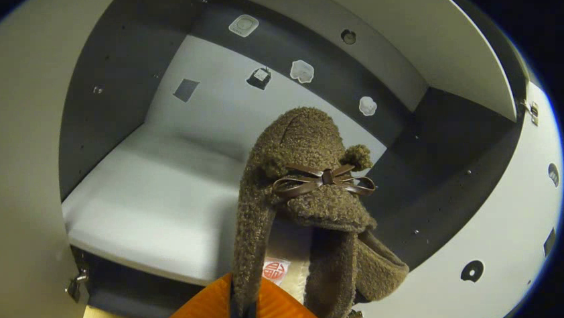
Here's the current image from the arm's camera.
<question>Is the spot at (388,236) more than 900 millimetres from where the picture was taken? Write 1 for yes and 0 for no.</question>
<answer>0</answer>
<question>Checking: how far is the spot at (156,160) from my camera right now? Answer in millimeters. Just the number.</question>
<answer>248</answer>
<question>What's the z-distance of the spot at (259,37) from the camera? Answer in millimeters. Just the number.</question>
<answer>284</answer>
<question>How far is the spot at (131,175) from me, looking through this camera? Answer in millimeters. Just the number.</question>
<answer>196</answer>
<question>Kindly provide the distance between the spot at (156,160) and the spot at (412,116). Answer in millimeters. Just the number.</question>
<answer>533</answer>
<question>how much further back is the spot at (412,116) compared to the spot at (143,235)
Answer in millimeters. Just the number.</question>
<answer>298</answer>
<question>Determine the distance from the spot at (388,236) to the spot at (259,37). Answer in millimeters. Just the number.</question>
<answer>456</answer>
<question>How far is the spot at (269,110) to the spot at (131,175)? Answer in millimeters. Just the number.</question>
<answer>246</answer>
